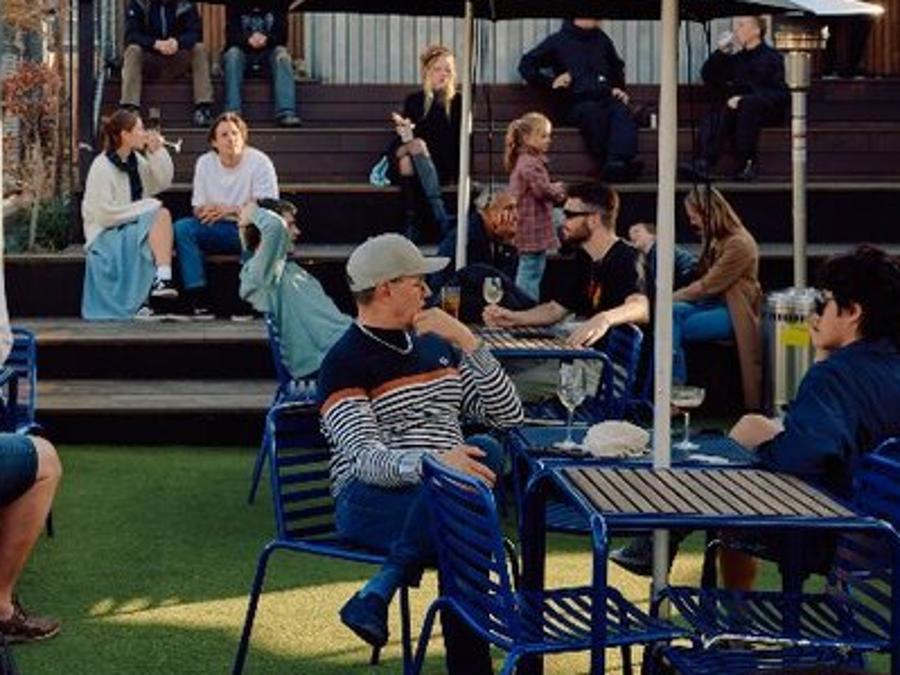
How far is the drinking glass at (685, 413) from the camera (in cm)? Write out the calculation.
Edge pixels: (693, 386), (674, 449)
Physical size ≈ 22.0 cm
Size in pixels = √((693 - 674)² + (449 - 386)²) = 66 px
Focal length ≈ 1800 px
Distance from the camera = focal length × physical size / size in pixels = 1800 × 22.0 / 66 = 600.0 cm
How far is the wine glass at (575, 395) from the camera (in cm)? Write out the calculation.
Edge pixels: (583, 359), (570, 428)
Physical size ≈ 27.7 cm
Size in pixels = √((583 - 570)² + (428 - 359)²) = 70 px
Distance from the camera = focal length × physical size / size in pixels = 1800 × 27.7 / 70 = 712.3 cm
